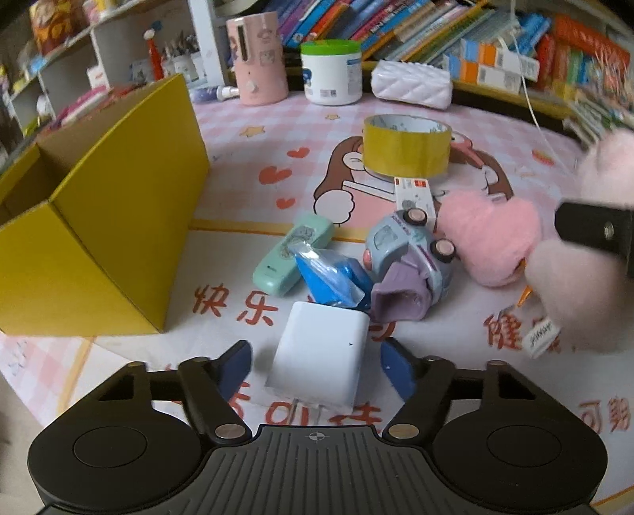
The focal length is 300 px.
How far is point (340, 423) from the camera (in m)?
0.142
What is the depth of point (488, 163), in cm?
28.8
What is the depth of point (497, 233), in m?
0.157
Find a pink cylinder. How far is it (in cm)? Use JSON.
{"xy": [254, 38], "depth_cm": 33.8}
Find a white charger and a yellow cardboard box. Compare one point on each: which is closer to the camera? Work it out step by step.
White charger: pixel (317, 358), depth ≈ 14.0 cm
Yellow cardboard box: pixel (98, 204), depth ≈ 12.0 cm
Compare the depths: 12.0 < 14.0
Answer: yellow cardboard box
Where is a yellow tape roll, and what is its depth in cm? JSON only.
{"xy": [401, 145], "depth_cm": 22.8}
